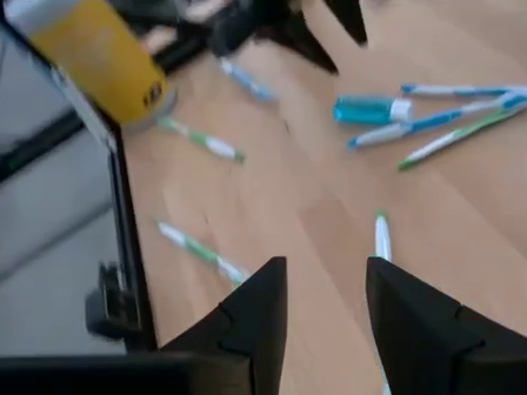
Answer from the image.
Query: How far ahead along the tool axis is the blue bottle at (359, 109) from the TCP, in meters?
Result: around 0.348 meters
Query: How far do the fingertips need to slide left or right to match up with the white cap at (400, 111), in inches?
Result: 4.0 inches to the right
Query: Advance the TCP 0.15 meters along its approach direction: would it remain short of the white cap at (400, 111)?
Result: yep
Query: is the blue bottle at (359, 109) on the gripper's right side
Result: yep
